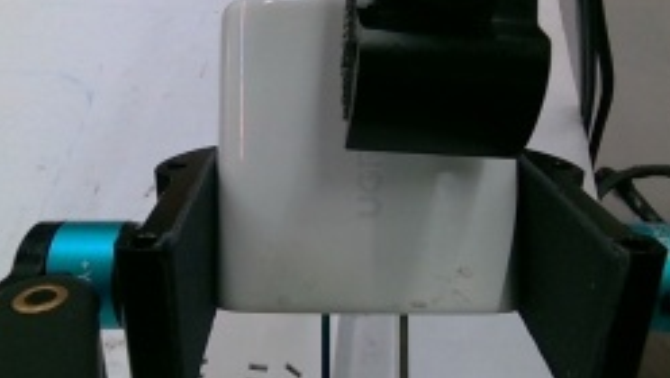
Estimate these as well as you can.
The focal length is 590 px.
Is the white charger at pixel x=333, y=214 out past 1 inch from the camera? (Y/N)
Y.
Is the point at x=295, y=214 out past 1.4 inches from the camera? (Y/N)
Y.
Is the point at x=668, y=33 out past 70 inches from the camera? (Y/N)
N.
